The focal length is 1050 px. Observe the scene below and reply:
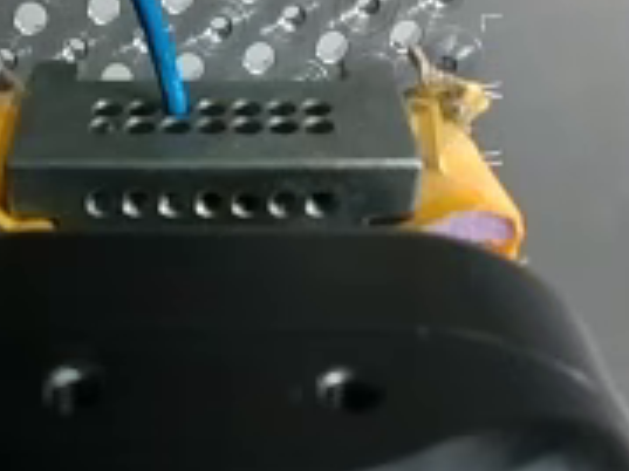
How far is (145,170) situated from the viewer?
122 millimetres

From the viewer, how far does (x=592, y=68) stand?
307 mm

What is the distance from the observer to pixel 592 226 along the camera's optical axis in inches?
13.00

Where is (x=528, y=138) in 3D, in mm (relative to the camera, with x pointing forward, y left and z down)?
(315, -61, -28)

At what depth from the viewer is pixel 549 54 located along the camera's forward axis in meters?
0.304

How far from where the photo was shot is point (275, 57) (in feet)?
0.966

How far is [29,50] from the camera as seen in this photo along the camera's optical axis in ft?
0.932

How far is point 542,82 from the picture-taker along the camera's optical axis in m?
0.308

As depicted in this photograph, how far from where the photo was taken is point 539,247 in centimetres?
33.1

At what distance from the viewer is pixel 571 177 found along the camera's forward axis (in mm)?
322
